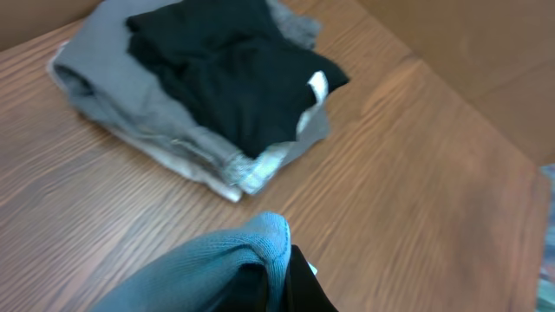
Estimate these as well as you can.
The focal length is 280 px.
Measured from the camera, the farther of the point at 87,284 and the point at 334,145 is the point at 334,145.
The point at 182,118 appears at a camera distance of 27.0cm.
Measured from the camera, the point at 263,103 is 28.4cm away.
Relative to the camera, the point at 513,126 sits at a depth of 59.0cm.
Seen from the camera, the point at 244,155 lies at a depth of 28.3cm.
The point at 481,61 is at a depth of 55.2cm.
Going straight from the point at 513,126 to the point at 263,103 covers 59.7cm.
